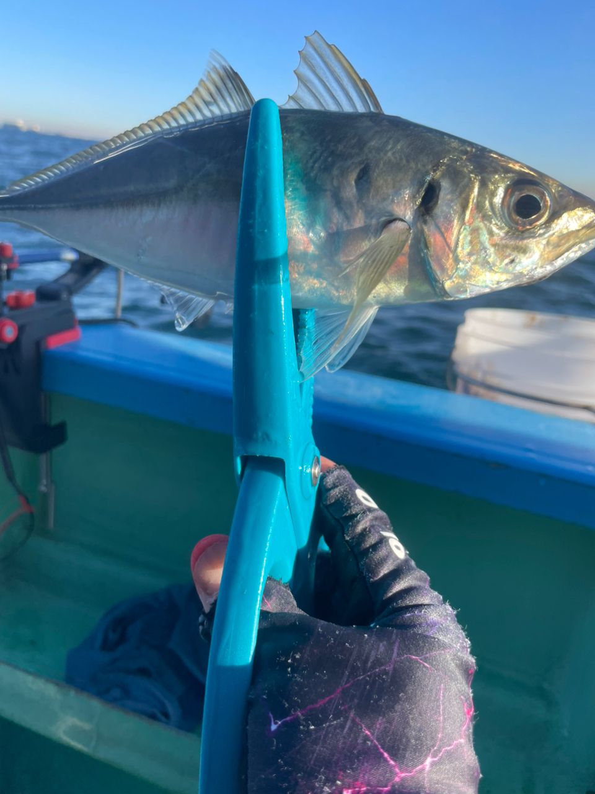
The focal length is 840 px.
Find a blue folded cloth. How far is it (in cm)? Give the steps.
Pixel: (147, 657)
Opposite edges: (66, 678), (206, 643)
Apparent span = sqrt((206 - 66)^2 + (678 - 643)^2) = 144 px
True span ≈ 18.0 cm
Distance from the camera = focal length * true span / apparent span = 840 * 18.0 / 144 = 105.0 cm
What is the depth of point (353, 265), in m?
0.50
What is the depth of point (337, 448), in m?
0.96
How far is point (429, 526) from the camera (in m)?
1.05
